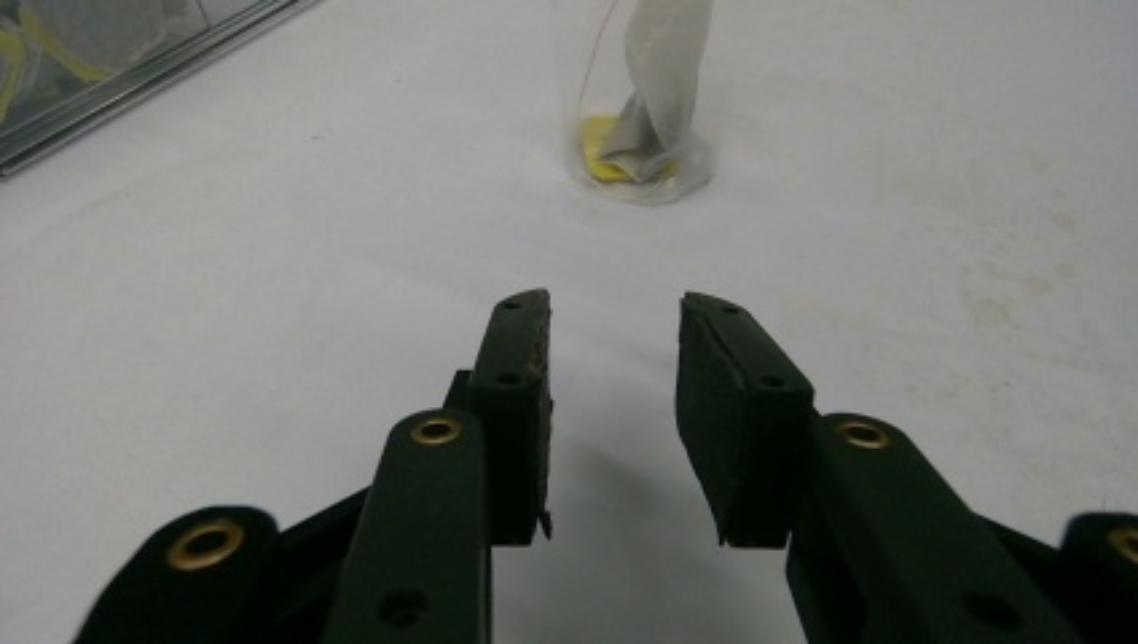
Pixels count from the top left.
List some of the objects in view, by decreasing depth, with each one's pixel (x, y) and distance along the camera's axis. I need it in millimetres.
- yellow sponge: [594, 130]; 188 mm
- gray cloth: [664, 38]; 146 mm

